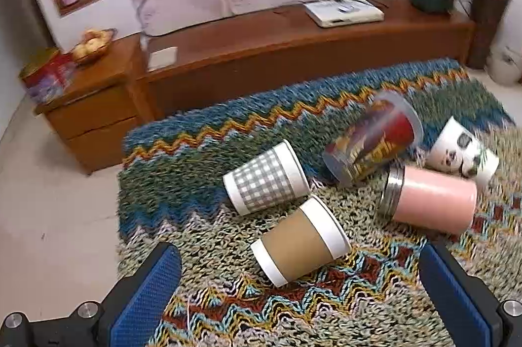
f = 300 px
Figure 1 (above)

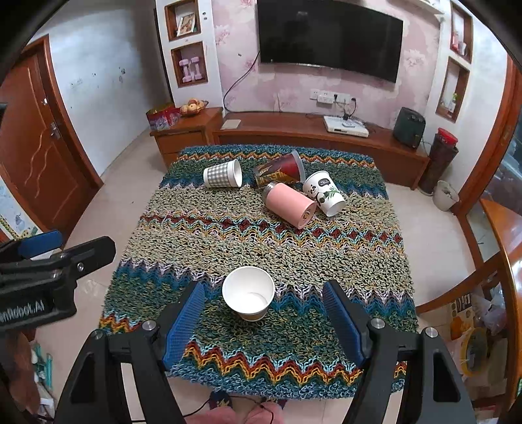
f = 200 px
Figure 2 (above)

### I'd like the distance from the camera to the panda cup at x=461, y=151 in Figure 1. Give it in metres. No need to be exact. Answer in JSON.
{"value_m": 0.33}

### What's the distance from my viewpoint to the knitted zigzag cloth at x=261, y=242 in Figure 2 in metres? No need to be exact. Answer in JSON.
{"value_m": 0.41}

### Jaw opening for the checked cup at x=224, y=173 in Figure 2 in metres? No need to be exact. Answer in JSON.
{"value_m": 0.06}

